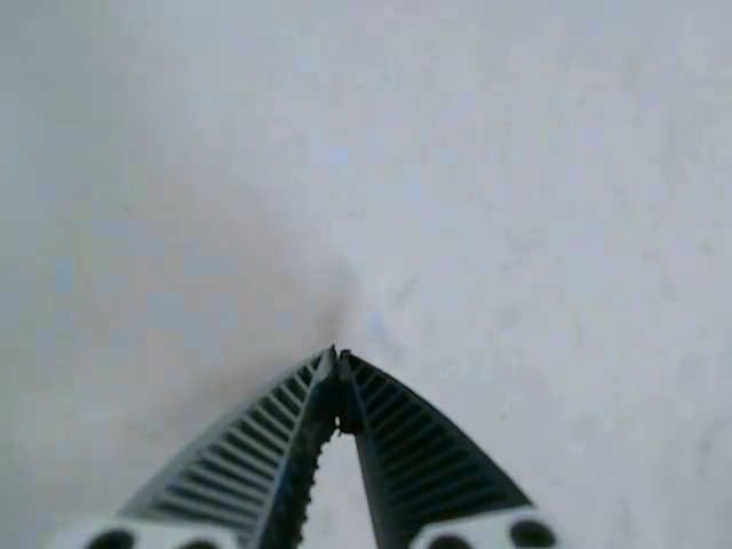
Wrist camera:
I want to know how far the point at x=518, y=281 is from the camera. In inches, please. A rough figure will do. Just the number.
5
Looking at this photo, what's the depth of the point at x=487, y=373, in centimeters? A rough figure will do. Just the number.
14
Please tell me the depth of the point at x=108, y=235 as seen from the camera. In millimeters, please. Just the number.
138
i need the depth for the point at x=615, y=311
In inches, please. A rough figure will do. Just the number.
6
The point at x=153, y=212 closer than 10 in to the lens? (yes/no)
yes
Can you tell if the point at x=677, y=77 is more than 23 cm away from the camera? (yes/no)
no
